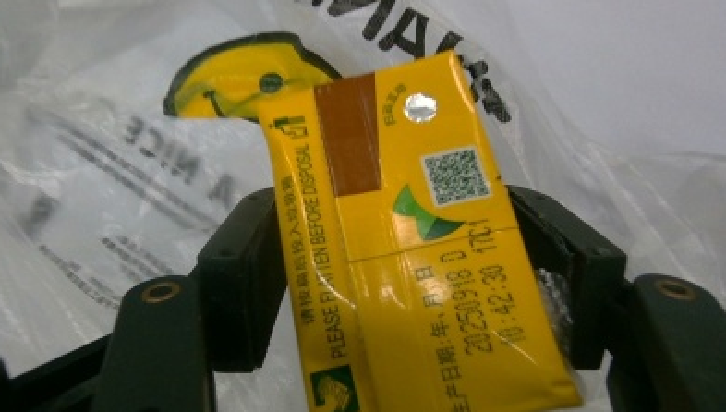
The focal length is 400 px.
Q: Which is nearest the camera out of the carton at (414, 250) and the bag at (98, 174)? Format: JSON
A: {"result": "carton"}
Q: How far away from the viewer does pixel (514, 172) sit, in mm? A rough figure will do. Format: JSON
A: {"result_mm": 147}
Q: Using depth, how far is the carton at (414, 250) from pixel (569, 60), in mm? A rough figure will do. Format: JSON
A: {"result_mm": 159}
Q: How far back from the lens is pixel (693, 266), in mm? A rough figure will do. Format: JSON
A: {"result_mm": 146}
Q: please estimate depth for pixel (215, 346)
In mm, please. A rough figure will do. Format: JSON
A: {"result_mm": 73}
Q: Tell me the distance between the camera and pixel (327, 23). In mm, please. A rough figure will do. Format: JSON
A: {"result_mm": 174}
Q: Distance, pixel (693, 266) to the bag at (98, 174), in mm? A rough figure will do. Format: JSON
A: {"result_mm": 261}
